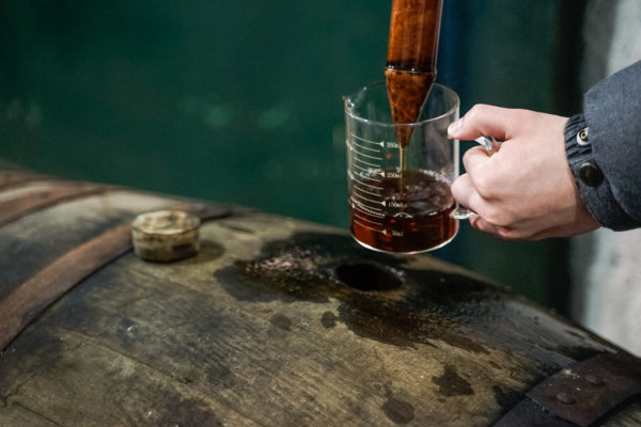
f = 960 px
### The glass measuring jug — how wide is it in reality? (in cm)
8

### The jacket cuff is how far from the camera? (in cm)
65

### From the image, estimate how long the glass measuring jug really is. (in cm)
13

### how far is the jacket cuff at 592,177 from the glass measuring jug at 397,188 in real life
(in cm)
14

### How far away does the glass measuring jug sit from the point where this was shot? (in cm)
72

